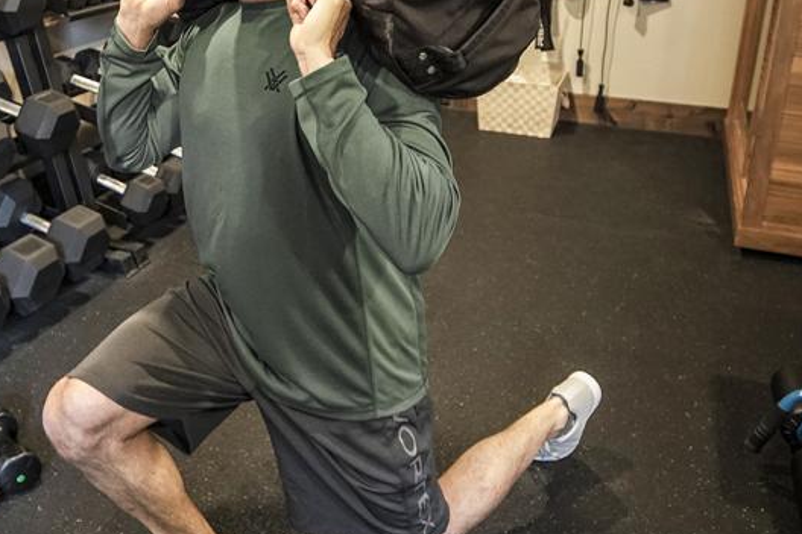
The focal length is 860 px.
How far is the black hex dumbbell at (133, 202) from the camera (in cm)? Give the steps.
Edge pixels: (97, 183), (164, 183)
Real size ≈ 22.0 cm
Apparent size = 164 - 97 = 67 px
Depth = focal length · real size / apparent size = 860 · 22.0 / 67 = 282.4 cm
